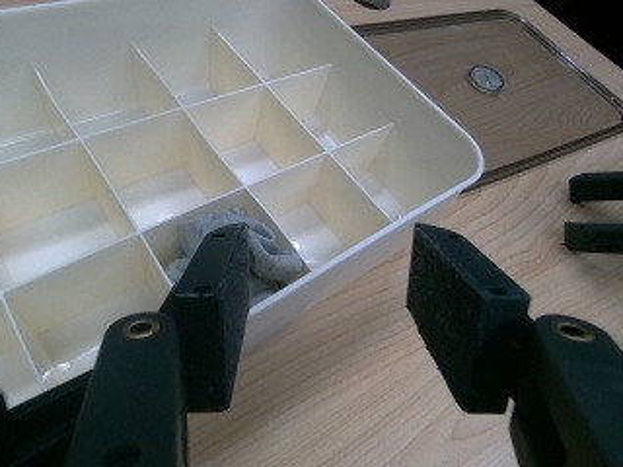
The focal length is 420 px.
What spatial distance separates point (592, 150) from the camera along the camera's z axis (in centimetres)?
40.5

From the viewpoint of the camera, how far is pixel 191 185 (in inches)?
10.37

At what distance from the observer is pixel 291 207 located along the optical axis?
0.878 ft

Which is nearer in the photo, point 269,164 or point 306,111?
point 269,164

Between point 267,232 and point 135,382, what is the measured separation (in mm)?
151

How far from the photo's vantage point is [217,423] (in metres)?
0.20

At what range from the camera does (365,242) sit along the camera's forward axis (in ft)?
0.59

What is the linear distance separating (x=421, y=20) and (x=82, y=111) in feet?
1.19

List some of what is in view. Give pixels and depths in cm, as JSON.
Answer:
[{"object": "cream divided box", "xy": [421, 166], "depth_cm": 26.6}, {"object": "grey cloth", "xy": [261, 255], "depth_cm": 19.2}]

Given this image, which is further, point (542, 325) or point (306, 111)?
point (306, 111)

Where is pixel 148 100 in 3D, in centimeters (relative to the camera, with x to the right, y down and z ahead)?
(-10.5, -8.6, 26.6)

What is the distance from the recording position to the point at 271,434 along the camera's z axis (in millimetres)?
202

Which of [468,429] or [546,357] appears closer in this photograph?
[546,357]

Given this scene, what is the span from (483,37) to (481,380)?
489mm

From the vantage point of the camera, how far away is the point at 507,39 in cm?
48.4

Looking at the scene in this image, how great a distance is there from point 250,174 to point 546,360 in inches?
9.30

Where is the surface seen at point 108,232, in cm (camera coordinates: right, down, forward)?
(-11.5, -0.1, 23.3)

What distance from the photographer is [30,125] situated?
0.25m
